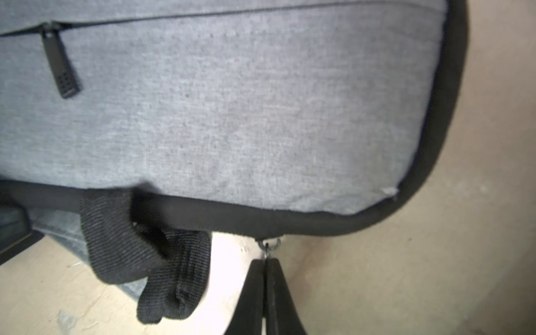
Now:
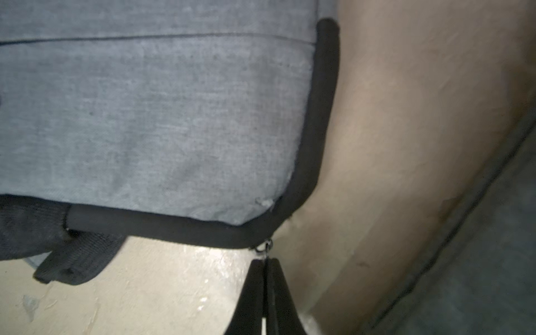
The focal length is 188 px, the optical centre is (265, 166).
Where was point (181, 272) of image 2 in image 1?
hidden
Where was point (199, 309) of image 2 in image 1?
out of view
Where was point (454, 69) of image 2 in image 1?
out of view
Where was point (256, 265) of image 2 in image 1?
on the gripper
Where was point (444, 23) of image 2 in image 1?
out of view
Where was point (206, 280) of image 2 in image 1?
hidden
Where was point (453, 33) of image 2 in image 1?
out of view
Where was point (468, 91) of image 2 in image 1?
out of view
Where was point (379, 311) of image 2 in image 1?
out of view
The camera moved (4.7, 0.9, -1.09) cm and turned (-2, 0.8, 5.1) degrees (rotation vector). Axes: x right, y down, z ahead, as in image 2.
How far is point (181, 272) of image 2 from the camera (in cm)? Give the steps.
Same point in image 1: hidden, so can't triangulate
Depth ~ 11.2 cm
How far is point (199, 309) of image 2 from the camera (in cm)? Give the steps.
Same point in image 1: out of view, so can't triangulate
Depth ~ 11.0 cm
